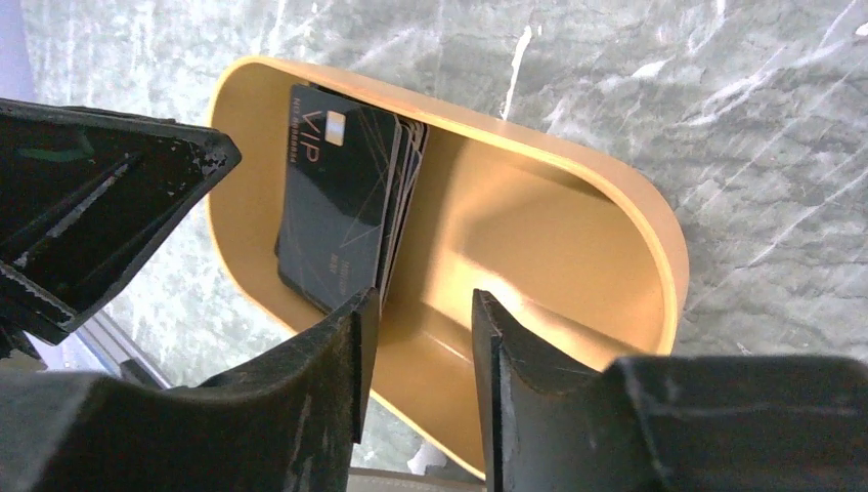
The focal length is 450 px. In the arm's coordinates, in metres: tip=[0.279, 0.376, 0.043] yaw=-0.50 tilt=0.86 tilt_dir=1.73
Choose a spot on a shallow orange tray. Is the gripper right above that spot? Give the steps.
Shallow orange tray: at (544, 226)
Spot straight below the gripper: (472, 278)
Error right in the picture ≈ 0.028 m
Error up in the picture ≈ 0.023 m
Picture right, in the arm's axes = (cos(yaw), sin(yaw)) = (cos(-0.50), sin(-0.50)) = (0.878, -0.479)
Picture up, in the arm's axes = (-sin(yaw), cos(yaw)) = (0.479, 0.878)
Move = error right × picture right + error up × picture up = 0.028 × (0.878, -0.479) + 0.023 × (0.479, 0.878) = (0.036, 0.007) m
New position = tip + move = (0.279, 0.376) + (0.036, 0.007) = (0.315, 0.383) m
Distance to move = √(0.036² + 0.007²) = 0.037 m
Lined up (within 0.02 m)? 0.037 ≥ 0.02, so no
